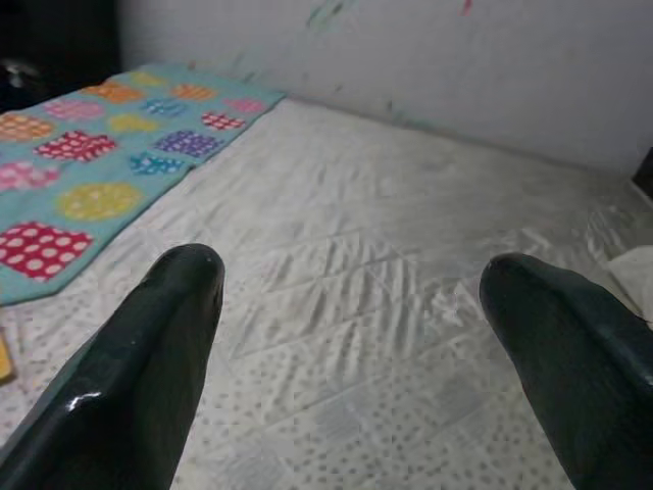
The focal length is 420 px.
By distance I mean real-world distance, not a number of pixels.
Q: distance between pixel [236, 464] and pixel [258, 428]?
4.3 centimetres
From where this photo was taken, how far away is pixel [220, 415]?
44.2 centimetres
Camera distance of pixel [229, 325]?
54.5 centimetres
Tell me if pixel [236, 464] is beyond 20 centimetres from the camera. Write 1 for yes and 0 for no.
1
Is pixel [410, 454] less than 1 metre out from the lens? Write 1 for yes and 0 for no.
1
